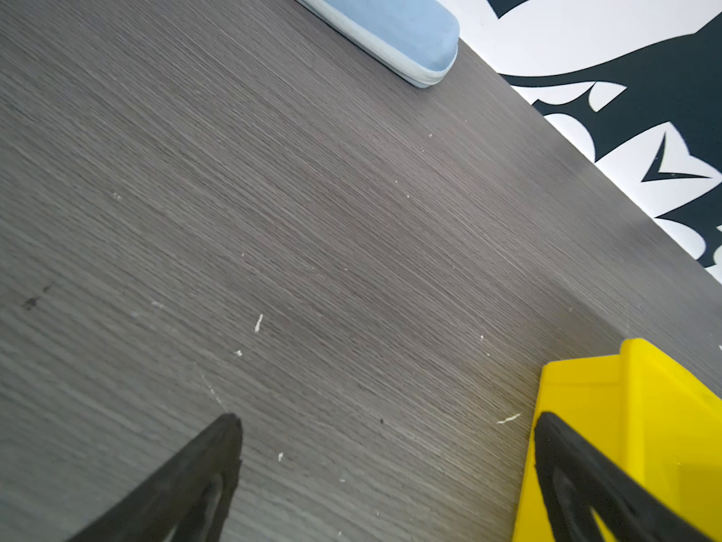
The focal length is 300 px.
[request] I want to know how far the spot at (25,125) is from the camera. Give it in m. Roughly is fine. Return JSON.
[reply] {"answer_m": 0.17}
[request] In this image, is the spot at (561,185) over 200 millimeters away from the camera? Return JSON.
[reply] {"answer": true}
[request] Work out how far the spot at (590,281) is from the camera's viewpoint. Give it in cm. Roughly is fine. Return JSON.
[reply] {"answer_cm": 31}
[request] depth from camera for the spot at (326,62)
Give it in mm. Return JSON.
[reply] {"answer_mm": 261}
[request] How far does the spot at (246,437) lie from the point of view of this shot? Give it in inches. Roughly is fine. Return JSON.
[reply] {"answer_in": 6}
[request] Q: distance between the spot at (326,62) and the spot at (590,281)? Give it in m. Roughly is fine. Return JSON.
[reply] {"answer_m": 0.33}
